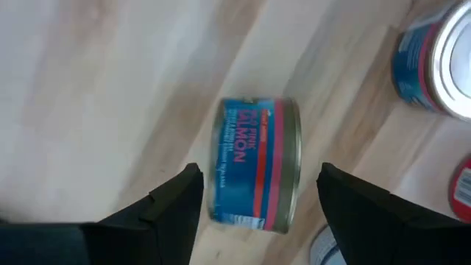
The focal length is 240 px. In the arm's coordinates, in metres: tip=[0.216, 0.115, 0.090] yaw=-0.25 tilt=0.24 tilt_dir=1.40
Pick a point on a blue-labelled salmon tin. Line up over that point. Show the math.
Blue-labelled salmon tin: pixel (257, 165)
Going straight down, the gripper lands at: (258, 172)
Offset right in the image ≈ -0.001 m
Offset up in the image ≈ 0.003 m
Image right, in the arm's axes = (cos(yaw), sin(yaw)) = (cos(-0.25), sin(-0.25)) = (0.969, -0.247)
Image up, in the arm's axes = (-sin(yaw), cos(yaw)) = (0.247, 0.969)
Move = offset right × image right + offset up × image up = -0.001 × (0.969, -0.247) + 0.003 × (0.247, 0.969) = (0.000, 0.003) m
New position = tip + move = (0.216, 0.115) + (0.000, 0.003) = (0.216, 0.118) m
Distance to move = √(0.000² + 0.003²) = 0.003 m
Already lined up (within 0.02 m)? 0.003 < 0.02, so yes
